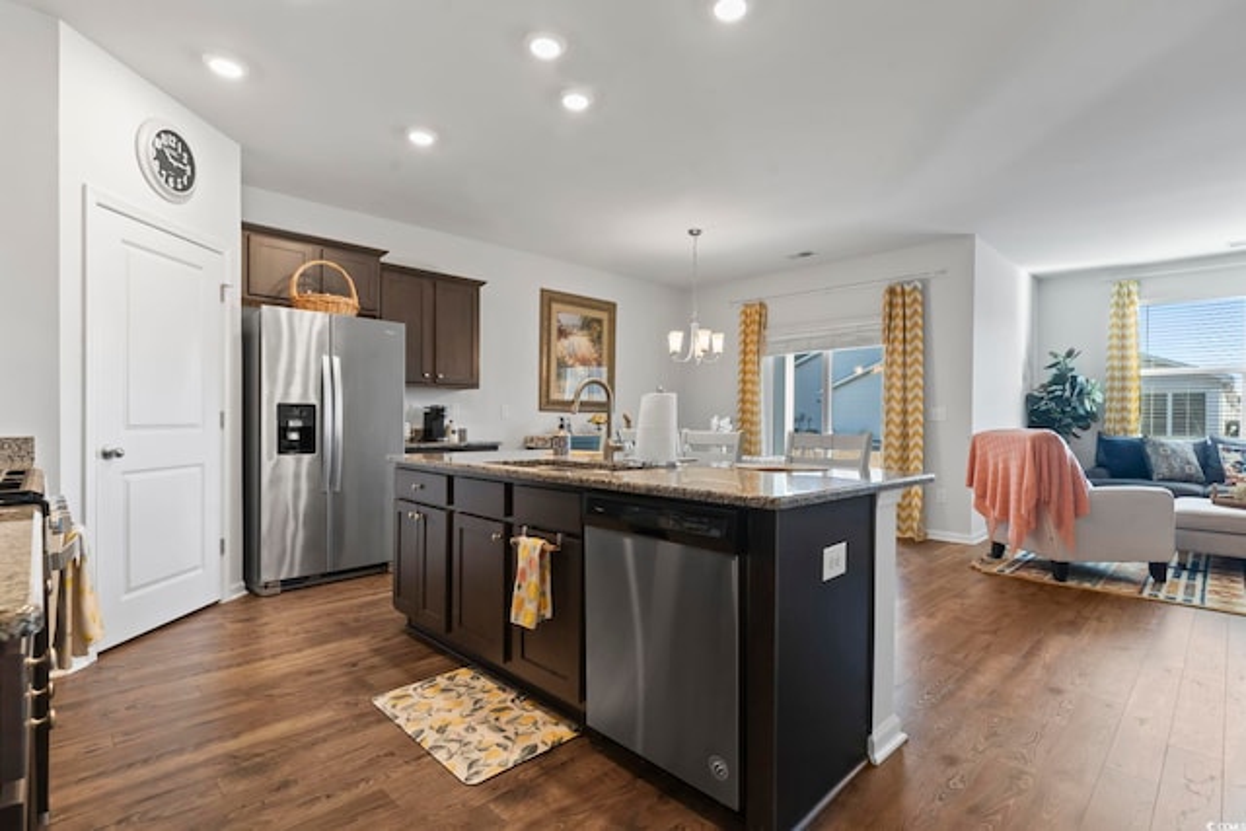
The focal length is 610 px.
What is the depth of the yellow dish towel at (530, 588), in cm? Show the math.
Edge pixels: (534, 536), (530, 630)
Real size ≈ 32.4 cm
Size in the image = √((534 − 530)² + (630 − 536)²) = 94 px
Distance = focal length × real size ÷ size in the image = 610 × 32.4 ÷ 94 = 210.3 cm
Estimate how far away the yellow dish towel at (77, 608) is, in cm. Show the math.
Edge pixels: (81, 527), (68, 673)
Real size ≈ 34.8 cm
Size in the image = √((81 − 68)² + (673 − 527)²) = 147 px
Distance = focal length × real size ÷ size in the image = 610 × 34.8 ÷ 147 = 144.4 cm
